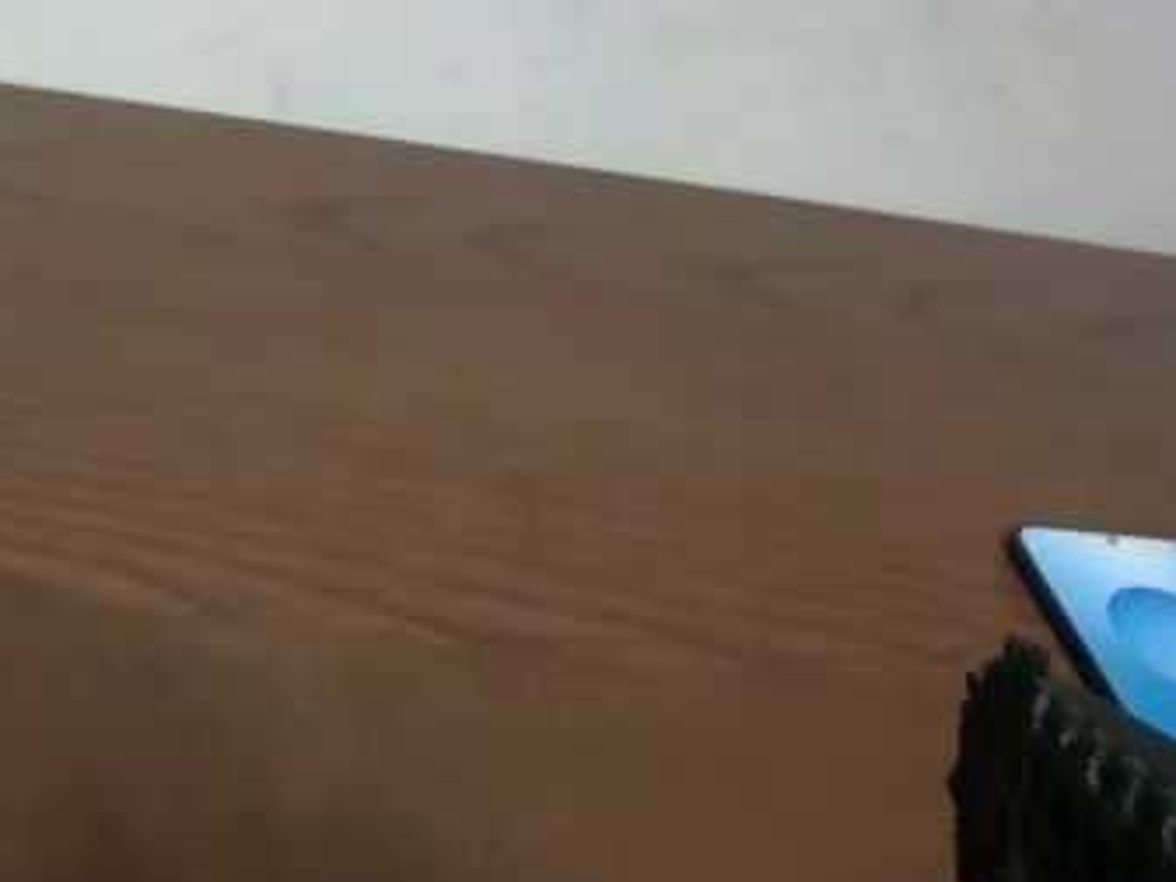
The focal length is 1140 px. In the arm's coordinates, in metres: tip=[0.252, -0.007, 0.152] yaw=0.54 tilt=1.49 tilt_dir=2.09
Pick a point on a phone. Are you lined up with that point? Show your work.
Phone: at (1170, 638)
Going straight down, the gripper lands: below the picture
Gap right in the picture ≈ 0.260 m
Gap up in the picture ≈ 0.191 m
Picture right, in the arm's axes = (cos(yaw), sin(yaw)) = (cos(0.54), sin(0.54)) = (0.858, 0.514)
Picture up, in the arm's axes = (-sin(yaw), cos(yaw)) = (-0.514, 0.858)
Move = gap right × picture right + gap up × picture up = 0.260 × (0.858, 0.514) + 0.191 × (-0.514, 0.858) = (0.125, 0.298) m
Goal = tip + move = (0.252, -0.007) + (0.125, 0.298) = (0.377, 0.291) m
Distance to move = √(0.125² + 0.298²) = 0.323 m
Lined up (within 0.02 m)? 0.323 ≥ 0.02, so no
